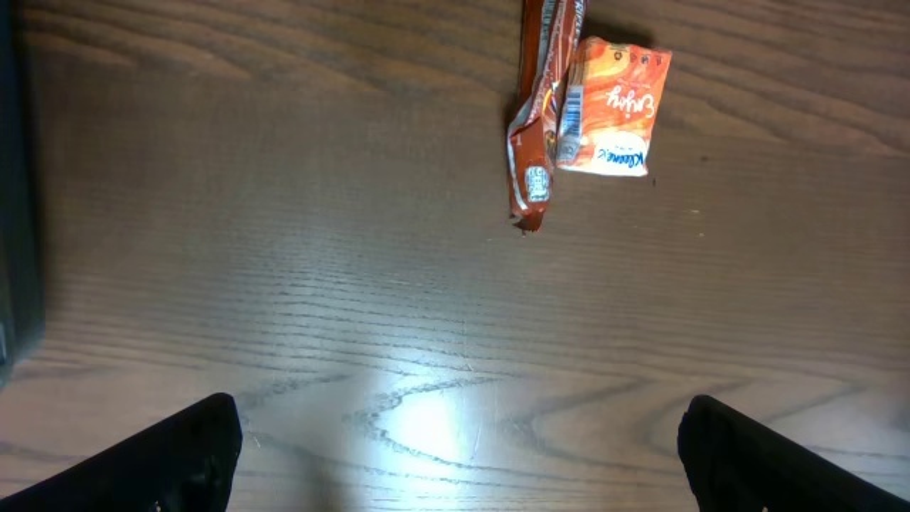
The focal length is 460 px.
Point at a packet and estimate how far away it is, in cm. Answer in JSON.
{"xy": [617, 77], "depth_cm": 25.7}
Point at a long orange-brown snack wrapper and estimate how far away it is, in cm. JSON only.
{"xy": [542, 41], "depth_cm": 25.0}
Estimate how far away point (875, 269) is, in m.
0.348
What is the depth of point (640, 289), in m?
0.324
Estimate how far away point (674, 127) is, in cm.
30.1
